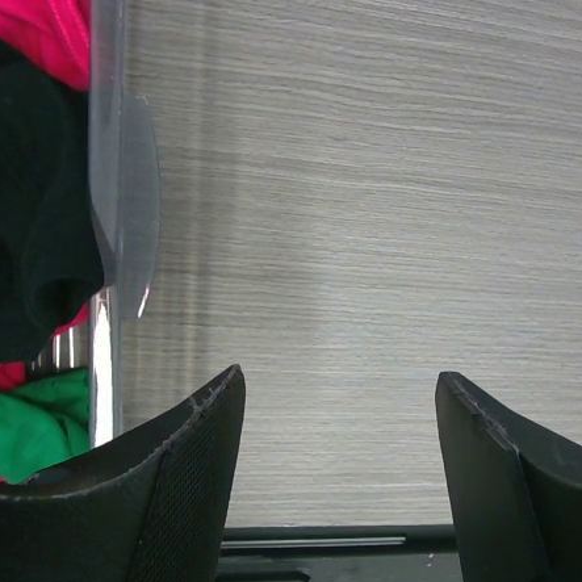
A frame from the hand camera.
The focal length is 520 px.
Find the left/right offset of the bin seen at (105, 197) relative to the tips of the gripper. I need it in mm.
left 98mm
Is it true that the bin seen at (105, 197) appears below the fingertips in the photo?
no
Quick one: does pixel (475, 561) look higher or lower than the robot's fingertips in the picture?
lower
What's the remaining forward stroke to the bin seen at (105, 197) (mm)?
91mm
